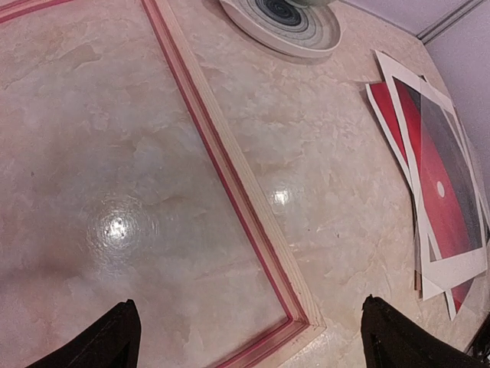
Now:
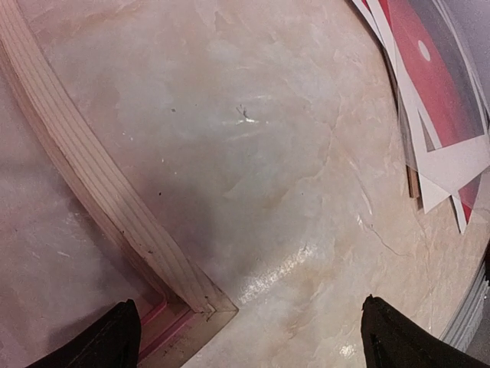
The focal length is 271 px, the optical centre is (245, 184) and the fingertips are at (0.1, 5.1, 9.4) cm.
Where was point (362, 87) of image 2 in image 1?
[395, 221]
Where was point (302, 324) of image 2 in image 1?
[346, 352]
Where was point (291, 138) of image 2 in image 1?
[356, 250]
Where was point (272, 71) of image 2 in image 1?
[352, 212]
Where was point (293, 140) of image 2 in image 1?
[357, 251]
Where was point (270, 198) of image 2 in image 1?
[343, 279]
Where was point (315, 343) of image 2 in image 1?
[351, 365]
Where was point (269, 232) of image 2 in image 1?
[340, 297]
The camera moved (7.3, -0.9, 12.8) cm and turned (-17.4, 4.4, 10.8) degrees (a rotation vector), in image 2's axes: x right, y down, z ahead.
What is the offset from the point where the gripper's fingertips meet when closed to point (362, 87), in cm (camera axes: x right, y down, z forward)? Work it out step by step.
Match in image 1: (395, 221)
Lens distortion: too large to triangulate
Depth by eye ≈ 17.9 cm
Right of the camera ≈ 8.6 cm
Down from the camera ≈ -7.1 cm
Offset = (right, down, depth) - fingertips = (8.6, -7.1, 17.9) - (0.1, 5.1, 9.4) = (8.5, -12.2, 8.5) cm
Is that point where the fingertips would close? no
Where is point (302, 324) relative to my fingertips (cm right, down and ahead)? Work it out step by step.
Match in image 1: (346, 352)
Lens distortion: too large to triangulate
Depth by eye ≈ 14.2 cm
Right of the camera ≈ 3.3 cm
Down from the camera ≈ 8.2 cm
Offset = (right, down, depth) - fingertips = (3.3, 8.2, 14.2) - (0.1, 5.1, 9.4) = (3.2, 3.1, 4.8) cm
Is that point where the fingertips would close? no
